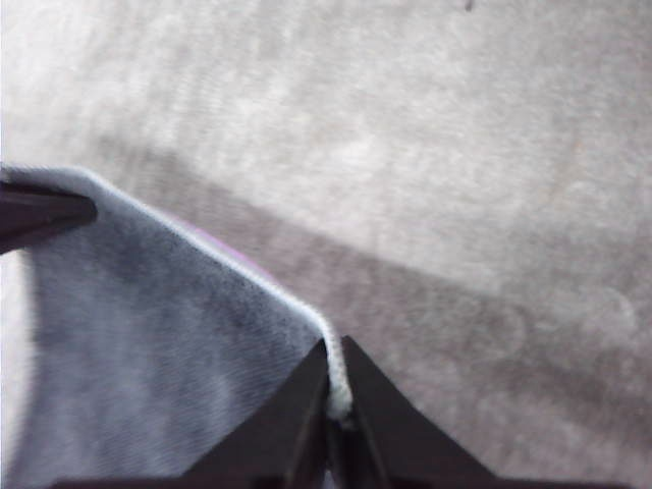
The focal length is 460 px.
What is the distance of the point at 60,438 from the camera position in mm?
251

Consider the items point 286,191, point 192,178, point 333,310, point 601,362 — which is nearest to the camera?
point 601,362

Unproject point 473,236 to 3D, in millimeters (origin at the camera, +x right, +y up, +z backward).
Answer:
(39, 2, -131)

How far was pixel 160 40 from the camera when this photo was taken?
276 mm

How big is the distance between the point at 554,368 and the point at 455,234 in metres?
0.044

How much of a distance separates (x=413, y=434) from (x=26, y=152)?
0.421 m

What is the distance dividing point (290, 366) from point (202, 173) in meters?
0.111

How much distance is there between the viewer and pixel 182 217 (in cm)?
22.4

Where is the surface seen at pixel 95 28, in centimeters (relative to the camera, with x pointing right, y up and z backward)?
(-17.9, 16.1, -34.6)

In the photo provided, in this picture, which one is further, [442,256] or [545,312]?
[442,256]

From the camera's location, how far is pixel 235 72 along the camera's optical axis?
8.69 inches

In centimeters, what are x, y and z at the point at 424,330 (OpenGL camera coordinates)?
(2.6, -2.6, -13.5)

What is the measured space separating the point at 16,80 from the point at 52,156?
6.72 inches

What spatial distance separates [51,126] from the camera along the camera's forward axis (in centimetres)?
36.0

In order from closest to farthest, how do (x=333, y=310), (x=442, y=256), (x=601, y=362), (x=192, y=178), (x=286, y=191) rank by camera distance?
1. (x=601, y=362)
2. (x=442, y=256)
3. (x=333, y=310)
4. (x=286, y=191)
5. (x=192, y=178)

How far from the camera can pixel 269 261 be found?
18.0 centimetres

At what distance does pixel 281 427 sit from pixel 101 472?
0.191 meters

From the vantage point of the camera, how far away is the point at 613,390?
0.341 feet

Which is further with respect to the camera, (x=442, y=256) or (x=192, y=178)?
(x=192, y=178)

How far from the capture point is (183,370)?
0.644 feet

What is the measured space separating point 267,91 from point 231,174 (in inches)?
1.57

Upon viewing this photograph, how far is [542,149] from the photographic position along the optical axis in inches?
4.90

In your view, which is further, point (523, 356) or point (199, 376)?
point (199, 376)
